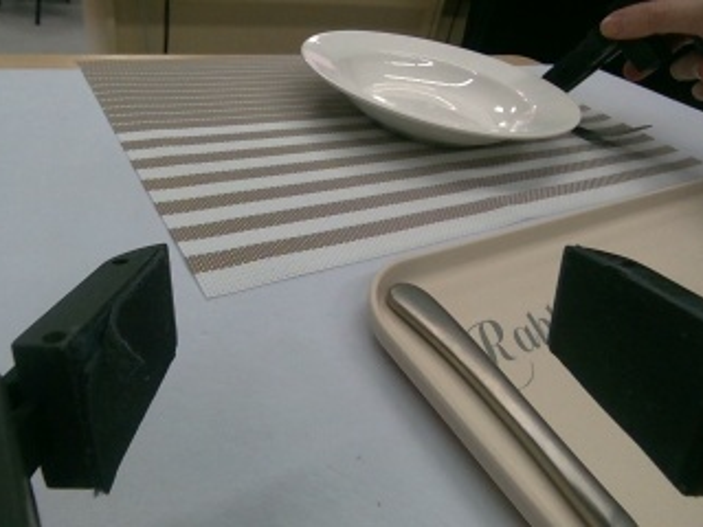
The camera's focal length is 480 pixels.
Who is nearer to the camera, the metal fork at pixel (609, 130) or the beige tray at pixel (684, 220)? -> beige tray
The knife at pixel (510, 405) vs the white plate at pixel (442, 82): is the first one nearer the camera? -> Yes.
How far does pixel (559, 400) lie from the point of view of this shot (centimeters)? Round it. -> 18
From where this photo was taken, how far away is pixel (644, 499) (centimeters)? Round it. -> 16
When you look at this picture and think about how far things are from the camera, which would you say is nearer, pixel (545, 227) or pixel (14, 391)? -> pixel (14, 391)
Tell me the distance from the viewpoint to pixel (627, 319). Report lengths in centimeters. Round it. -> 9
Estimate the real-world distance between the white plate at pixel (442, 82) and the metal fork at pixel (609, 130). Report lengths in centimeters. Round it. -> 17
